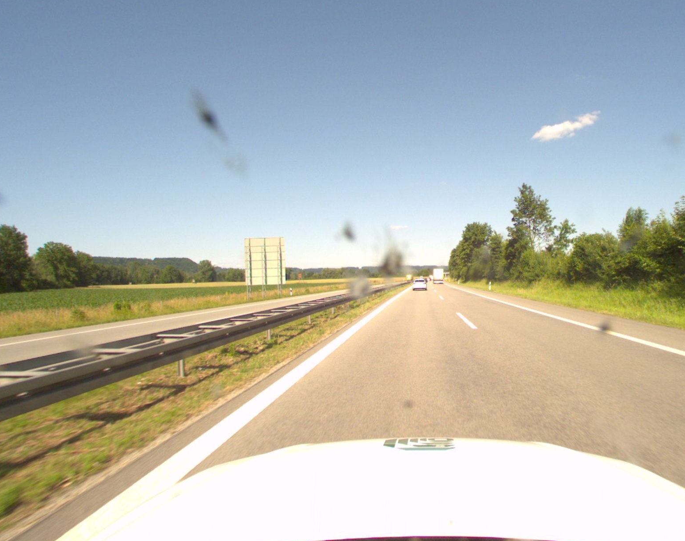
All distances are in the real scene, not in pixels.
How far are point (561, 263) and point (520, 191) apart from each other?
17.4 metres

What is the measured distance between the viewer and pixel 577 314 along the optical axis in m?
16.4

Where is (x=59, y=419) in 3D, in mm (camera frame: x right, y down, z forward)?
(-3164, 1687, 5519)

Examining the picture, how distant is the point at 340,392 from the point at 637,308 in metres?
17.0

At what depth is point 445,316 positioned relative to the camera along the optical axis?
16.7m

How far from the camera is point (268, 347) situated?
988 cm

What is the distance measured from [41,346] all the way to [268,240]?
41.8 meters

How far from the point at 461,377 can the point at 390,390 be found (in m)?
1.36

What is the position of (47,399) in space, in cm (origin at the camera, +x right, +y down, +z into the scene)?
(-262, 116, 439)

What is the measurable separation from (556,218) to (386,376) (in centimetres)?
5028

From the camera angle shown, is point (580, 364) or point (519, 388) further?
point (580, 364)

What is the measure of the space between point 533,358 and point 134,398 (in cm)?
641

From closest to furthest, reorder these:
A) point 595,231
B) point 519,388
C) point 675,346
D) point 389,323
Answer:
point 519,388 < point 675,346 < point 389,323 < point 595,231

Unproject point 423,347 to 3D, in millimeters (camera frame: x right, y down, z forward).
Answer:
(1850, 1679, 9304)

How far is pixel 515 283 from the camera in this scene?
1949 inches

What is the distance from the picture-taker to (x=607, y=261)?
997 inches

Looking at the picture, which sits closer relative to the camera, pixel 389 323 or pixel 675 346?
pixel 675 346

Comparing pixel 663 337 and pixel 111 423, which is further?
pixel 663 337

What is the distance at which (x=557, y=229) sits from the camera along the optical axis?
4700 cm

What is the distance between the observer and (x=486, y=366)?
7.02 metres

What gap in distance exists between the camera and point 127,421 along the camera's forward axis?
16.6 ft

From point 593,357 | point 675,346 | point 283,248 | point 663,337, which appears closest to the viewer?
point 593,357

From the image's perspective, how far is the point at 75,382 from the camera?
4.82 meters
